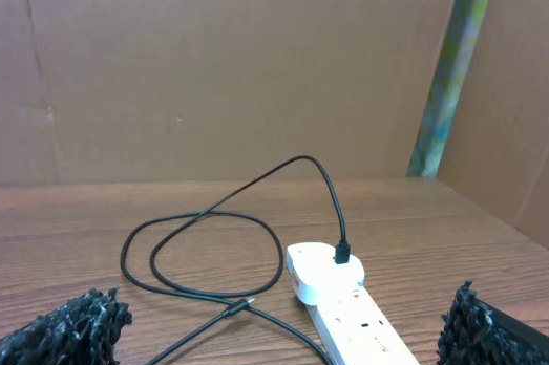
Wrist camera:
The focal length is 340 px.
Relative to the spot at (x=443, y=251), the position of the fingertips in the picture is lower.
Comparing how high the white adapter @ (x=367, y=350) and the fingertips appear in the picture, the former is lower.
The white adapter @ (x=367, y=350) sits 22.1 cm from the gripper's fingertips.
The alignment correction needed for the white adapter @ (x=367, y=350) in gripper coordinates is 6.8 cm to the right and 16.8 cm down.
